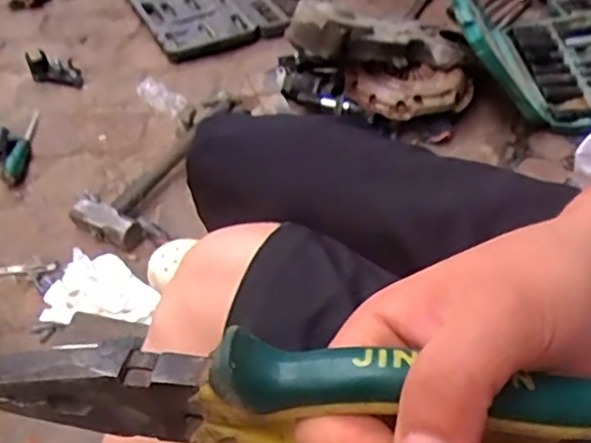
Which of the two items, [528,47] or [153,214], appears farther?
[528,47]

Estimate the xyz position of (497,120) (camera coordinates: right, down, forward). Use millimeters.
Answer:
(373, -186, 1170)

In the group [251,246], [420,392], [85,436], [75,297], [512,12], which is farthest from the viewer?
[512,12]

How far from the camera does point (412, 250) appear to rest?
0.400m

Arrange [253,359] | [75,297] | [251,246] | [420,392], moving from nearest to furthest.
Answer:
1. [420,392]
2. [253,359]
3. [251,246]
4. [75,297]

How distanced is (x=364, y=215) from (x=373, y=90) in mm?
720

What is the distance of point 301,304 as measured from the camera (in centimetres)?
35.2

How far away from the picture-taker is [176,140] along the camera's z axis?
1063 mm

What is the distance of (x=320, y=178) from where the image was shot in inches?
16.43

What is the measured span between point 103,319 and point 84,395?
2.146 feet

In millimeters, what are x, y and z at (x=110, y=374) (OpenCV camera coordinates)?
(-52, 43, 185)

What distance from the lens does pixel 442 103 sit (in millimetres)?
1076

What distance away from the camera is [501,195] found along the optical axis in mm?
411

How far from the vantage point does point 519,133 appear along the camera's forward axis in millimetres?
1146

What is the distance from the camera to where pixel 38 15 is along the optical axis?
1.330 m

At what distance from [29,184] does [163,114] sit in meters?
0.250

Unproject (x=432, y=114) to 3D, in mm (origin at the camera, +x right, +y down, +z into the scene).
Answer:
(239, -186, 1112)

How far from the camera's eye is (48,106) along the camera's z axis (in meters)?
1.137

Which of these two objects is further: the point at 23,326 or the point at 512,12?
the point at 512,12

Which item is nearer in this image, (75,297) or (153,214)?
(75,297)

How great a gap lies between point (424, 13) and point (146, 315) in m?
0.916

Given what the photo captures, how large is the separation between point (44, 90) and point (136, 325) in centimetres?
55.0

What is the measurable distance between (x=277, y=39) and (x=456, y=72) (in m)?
0.373
